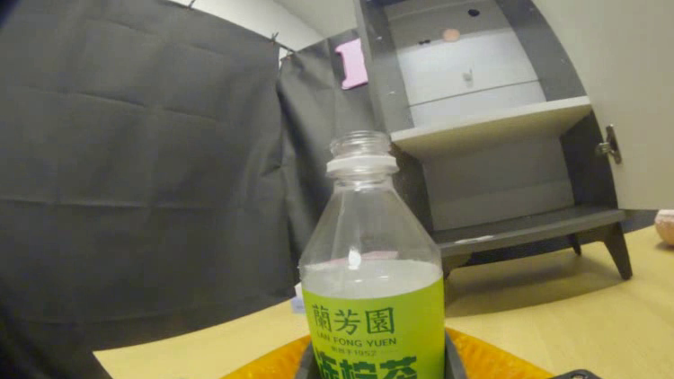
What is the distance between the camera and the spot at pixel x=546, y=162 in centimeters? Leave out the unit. 58.0
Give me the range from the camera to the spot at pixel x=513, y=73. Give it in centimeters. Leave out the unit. 61.9
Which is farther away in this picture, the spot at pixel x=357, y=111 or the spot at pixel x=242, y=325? spot at pixel x=357, y=111
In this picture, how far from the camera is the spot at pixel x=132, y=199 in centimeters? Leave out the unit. 79.5
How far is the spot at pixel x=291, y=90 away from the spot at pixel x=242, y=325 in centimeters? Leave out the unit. 126.7
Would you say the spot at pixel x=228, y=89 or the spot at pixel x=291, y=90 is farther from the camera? spot at pixel x=291, y=90
